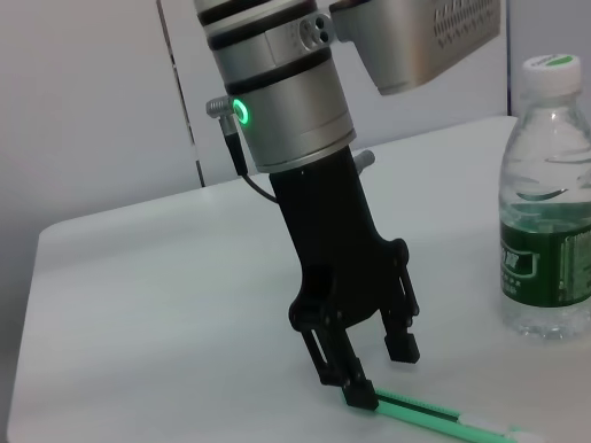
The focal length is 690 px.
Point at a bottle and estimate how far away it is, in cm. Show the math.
Location: (546, 207)
Edge pixels: (550, 55), (550, 336)
Size in the image = 336 - 55 = 281 px
Actual size: about 17.7 cm
Distance = focal length * actual size / size in the image = 690 * 17.7 / 281 = 43.5 cm
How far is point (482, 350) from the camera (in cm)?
46.9
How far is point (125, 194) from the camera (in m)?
0.839
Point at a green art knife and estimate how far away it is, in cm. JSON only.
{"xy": [449, 419], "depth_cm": 40.3}
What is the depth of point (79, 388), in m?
0.507
